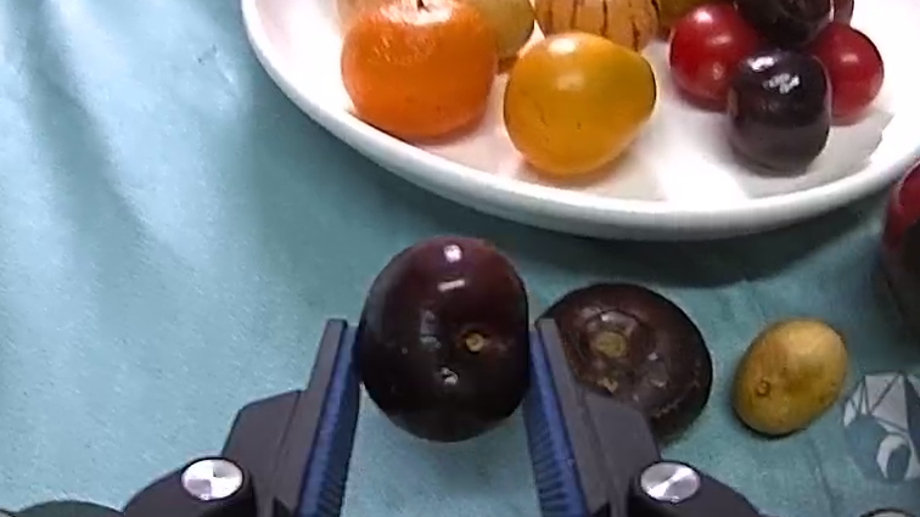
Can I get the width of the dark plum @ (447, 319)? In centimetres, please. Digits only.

2.6

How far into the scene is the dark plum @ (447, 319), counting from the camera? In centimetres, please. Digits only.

10.8

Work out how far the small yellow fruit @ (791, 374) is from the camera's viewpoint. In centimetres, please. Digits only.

15.0

